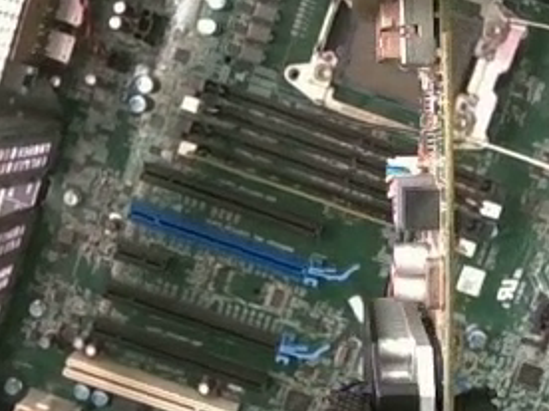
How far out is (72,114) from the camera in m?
0.387

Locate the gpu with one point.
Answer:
[430, 195]

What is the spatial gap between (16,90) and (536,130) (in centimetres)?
24.0

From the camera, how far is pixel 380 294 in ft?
1.254

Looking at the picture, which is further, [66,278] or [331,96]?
[66,278]

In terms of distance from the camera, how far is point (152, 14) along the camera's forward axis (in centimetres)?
36.9

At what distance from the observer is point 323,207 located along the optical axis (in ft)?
1.240

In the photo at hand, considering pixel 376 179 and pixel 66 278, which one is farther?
pixel 66 278

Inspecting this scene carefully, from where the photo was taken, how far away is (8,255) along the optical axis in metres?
0.375

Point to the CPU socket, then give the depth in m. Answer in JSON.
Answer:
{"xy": [492, 88], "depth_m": 0.355}

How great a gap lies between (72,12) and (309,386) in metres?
0.209

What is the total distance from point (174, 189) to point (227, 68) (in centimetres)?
6.3

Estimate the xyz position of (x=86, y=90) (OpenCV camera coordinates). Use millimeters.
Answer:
(-88, -55, 383)

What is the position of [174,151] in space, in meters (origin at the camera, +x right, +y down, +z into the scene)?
(-0.047, -0.026, 0.383)

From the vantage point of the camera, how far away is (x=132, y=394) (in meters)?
0.387

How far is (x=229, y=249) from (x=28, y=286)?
102mm

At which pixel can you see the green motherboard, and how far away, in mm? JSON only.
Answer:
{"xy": [231, 96], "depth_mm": 374}

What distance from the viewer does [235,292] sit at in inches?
15.33

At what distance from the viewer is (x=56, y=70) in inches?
14.92
